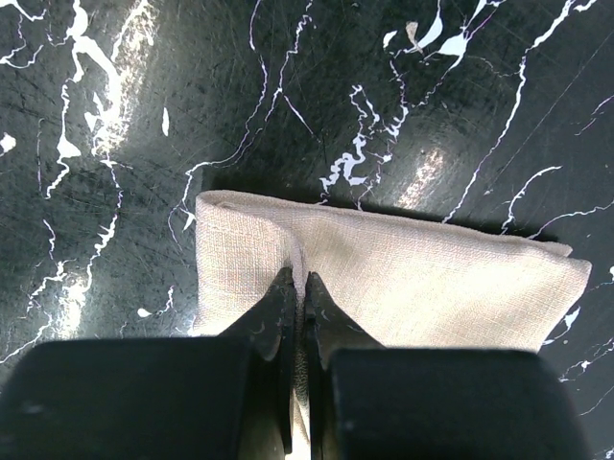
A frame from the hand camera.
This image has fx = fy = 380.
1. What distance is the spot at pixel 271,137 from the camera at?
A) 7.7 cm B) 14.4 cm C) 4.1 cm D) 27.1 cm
B
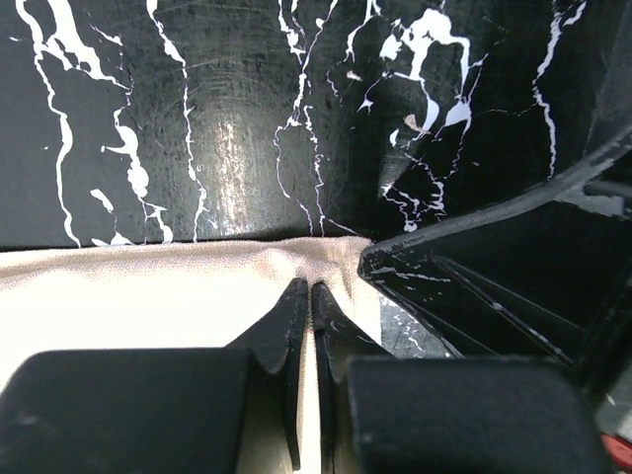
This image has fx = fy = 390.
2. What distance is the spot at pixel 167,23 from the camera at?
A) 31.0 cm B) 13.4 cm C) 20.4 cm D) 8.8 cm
B
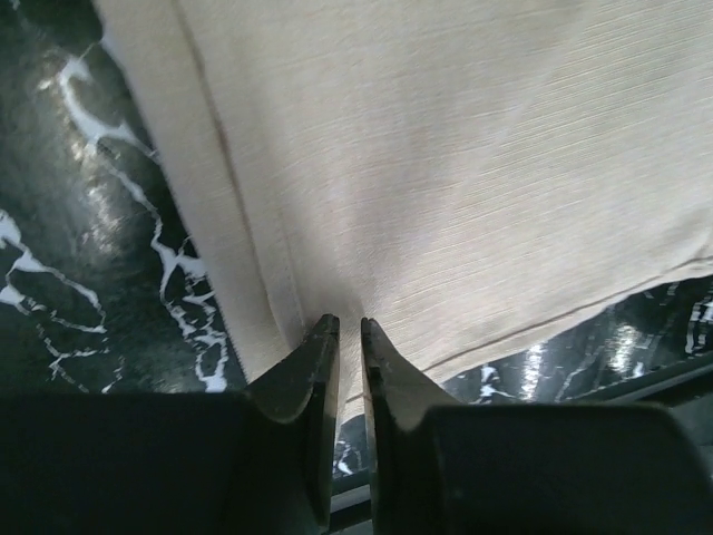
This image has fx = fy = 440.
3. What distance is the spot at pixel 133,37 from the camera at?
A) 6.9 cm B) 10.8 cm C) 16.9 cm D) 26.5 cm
B
